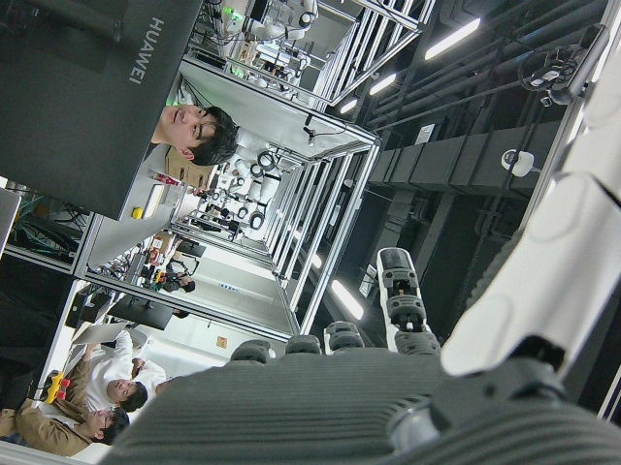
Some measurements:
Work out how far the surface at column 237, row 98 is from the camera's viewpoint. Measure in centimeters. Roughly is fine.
259 centimeters, roughly.
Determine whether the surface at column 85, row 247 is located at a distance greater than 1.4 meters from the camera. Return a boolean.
True
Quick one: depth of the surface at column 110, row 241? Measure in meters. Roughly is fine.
Depth: 2.47 meters.
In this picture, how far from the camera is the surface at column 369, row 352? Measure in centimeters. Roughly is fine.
About 14 centimeters from the camera.
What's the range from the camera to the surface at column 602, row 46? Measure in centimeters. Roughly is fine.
Estimated at 57 centimeters.
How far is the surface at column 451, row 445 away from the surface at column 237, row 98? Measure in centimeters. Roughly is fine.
About 268 centimeters, straight-line.
